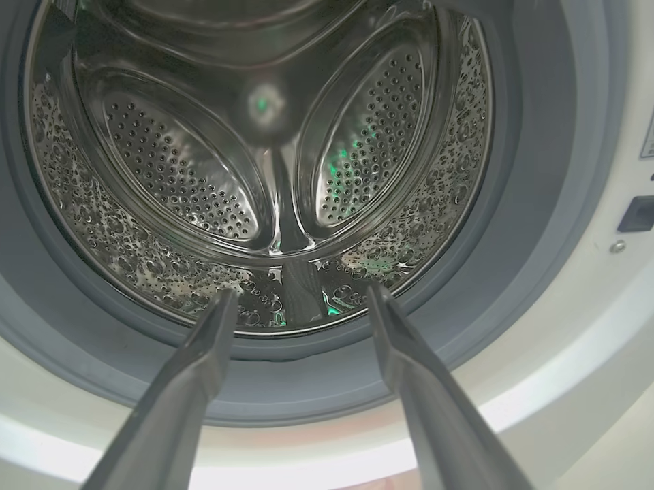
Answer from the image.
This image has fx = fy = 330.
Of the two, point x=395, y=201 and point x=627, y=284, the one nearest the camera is point x=627, y=284.
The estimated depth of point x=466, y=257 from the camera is 26.3 centimeters.
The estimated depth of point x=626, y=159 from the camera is 17.8 centimeters.
